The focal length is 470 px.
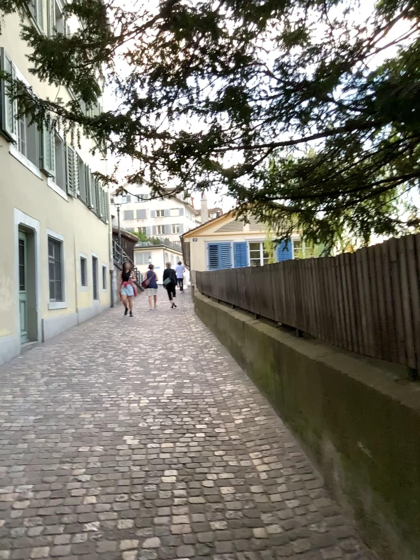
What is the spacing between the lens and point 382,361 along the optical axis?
234 centimetres

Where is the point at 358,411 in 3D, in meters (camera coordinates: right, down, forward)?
(0.74, 0.68, 2.31)

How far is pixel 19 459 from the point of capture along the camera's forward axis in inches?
134

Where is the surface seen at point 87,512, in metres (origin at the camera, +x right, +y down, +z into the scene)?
(-0.70, 1.37, 2.68)

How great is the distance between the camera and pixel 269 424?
4.00m

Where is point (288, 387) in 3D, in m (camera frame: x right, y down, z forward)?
(0.64, 0.91, 3.72)

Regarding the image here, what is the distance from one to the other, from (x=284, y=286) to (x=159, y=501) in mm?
2122

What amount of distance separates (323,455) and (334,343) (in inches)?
27.3

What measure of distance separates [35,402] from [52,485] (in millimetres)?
1850

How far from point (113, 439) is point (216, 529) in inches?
59.5

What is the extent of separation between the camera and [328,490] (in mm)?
2758

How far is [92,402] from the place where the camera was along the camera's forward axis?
15.5 ft

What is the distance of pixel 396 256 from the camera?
2162mm

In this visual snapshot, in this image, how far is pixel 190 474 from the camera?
10.4 ft

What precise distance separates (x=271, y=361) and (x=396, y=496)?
7.97 ft

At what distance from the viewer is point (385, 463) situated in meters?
1.98

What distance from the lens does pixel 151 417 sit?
429 centimetres
